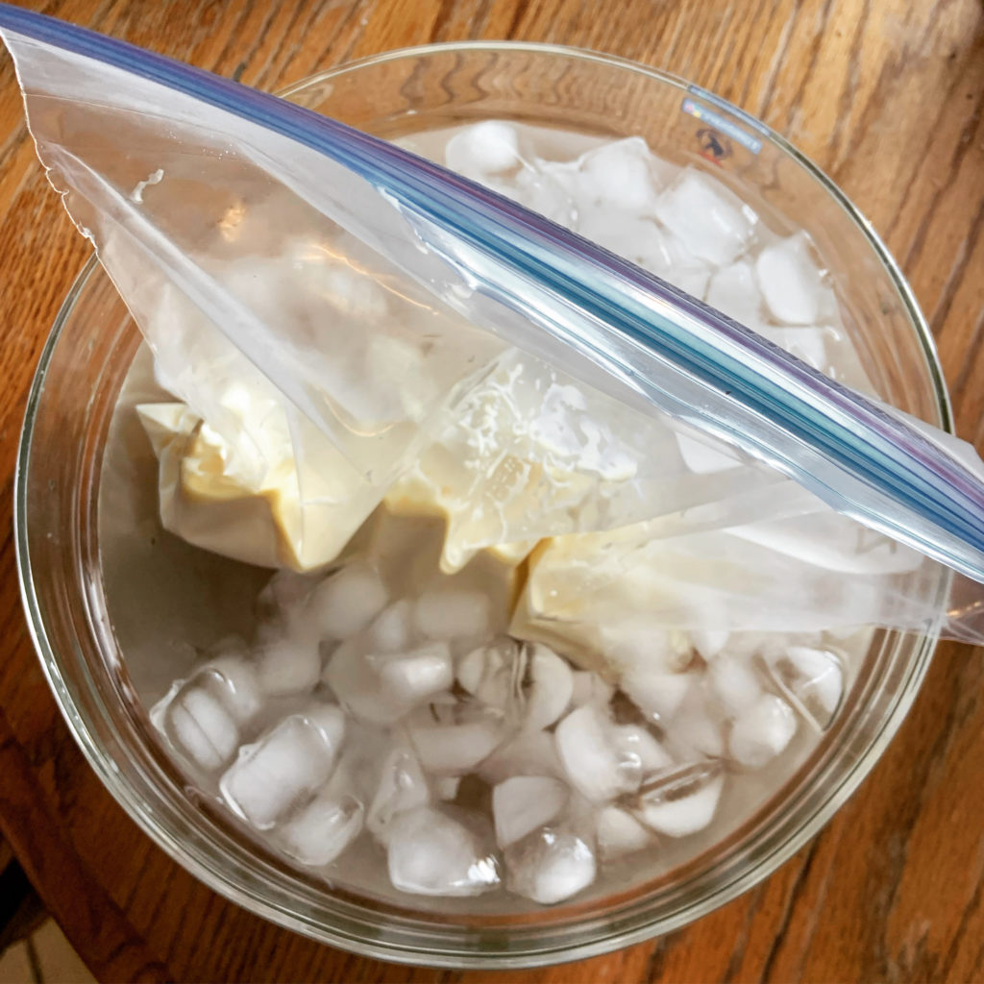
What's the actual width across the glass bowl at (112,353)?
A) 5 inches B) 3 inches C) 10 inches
C)

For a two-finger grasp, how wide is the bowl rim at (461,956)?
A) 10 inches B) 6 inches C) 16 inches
A)

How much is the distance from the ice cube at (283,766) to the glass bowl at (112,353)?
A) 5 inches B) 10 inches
A)

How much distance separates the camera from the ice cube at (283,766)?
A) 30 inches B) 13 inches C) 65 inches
B)

